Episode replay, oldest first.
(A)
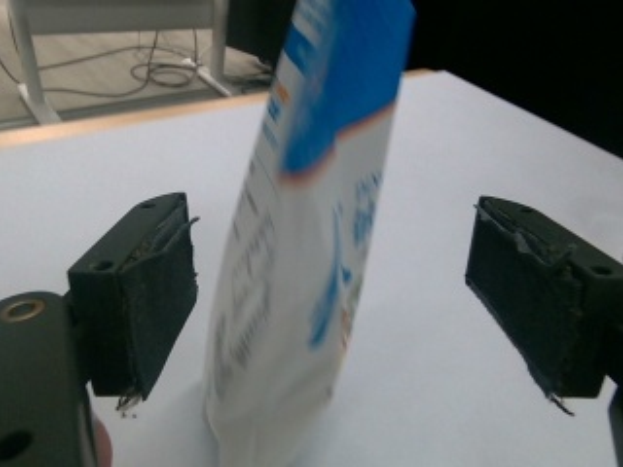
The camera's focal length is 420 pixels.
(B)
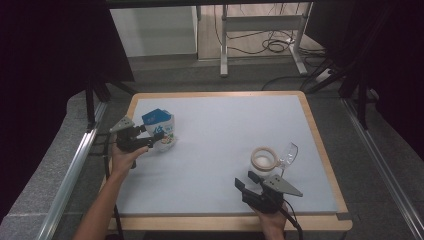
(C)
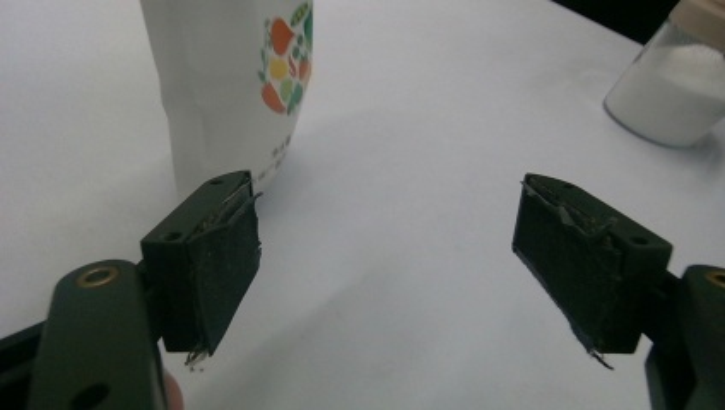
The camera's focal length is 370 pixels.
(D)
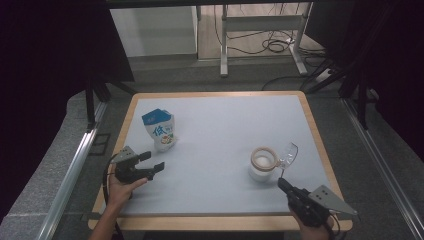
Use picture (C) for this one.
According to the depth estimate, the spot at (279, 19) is 5 inches from the camera.
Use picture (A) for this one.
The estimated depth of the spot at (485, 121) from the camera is 20 inches.
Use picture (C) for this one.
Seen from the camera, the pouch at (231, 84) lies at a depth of 5 inches.
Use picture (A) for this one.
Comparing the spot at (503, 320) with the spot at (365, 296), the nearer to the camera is the spot at (503, 320).
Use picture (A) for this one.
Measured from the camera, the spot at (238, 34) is 76 inches away.
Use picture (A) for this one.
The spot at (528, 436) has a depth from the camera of 8 inches.
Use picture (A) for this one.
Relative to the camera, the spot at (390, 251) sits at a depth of 11 inches.
